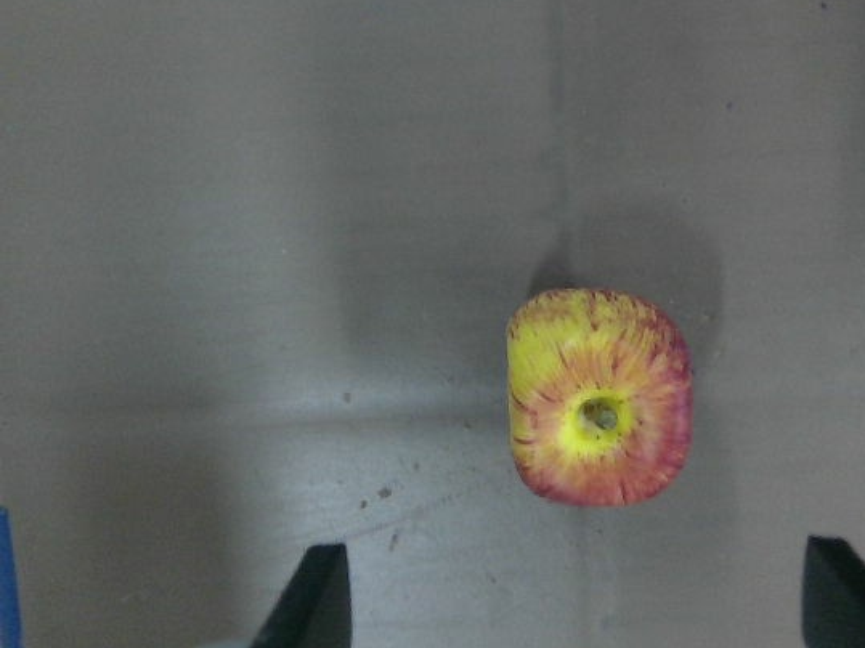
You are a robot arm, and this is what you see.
[request] Tell me whether the hand should shift up or down, as the wrist camera sees it, to point at the apple.
[reply] Go up to aim at the apple.
[request] Is the apple on the gripper's right or left side?
[reply] Right, I think.
[request] Compute the distance along the gripper's forward axis from the finger tips to the apple. (Unit: millimetres)
[reply] 64 mm more.
